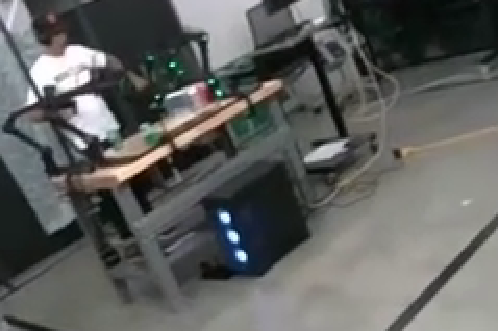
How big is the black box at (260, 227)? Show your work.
Actual size ≈ 51.0 cm
Opposite edges: (240, 176), (275, 263)
Apparent size = √((275 - 240)² + (263 - 176)²) = 94 px
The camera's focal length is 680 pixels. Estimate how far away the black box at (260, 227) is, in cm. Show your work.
Depth = focal length × actual size / apparent size = 680 × 51.0 / 94 = 368.9 cm
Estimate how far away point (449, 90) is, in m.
5.27
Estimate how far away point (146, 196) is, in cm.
364.6
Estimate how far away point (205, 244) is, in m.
3.83
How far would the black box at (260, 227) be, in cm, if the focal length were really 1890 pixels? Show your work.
Depth = focal length × actual size / apparent size = 1890 × 51.0 / 94 = 1025.4 cm
